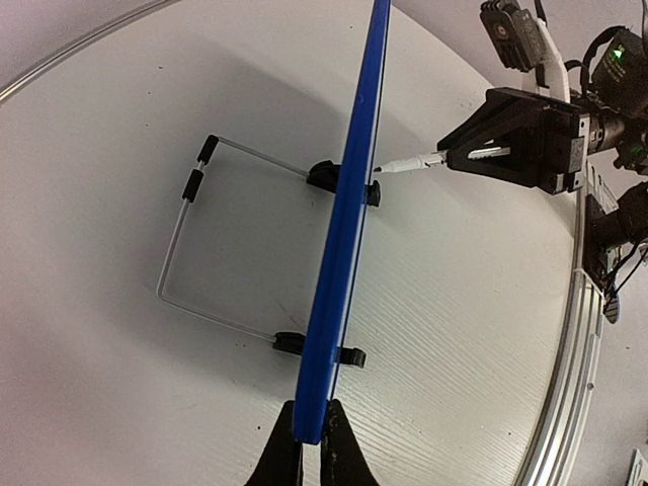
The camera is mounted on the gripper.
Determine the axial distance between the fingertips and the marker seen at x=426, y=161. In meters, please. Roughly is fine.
About 0.17 m.
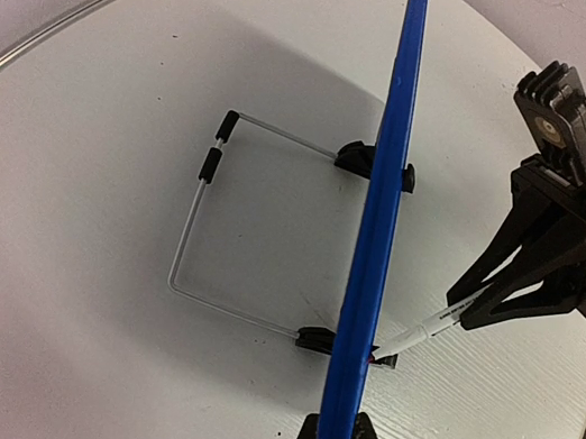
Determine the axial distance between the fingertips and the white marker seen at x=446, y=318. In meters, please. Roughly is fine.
About 0.09 m.
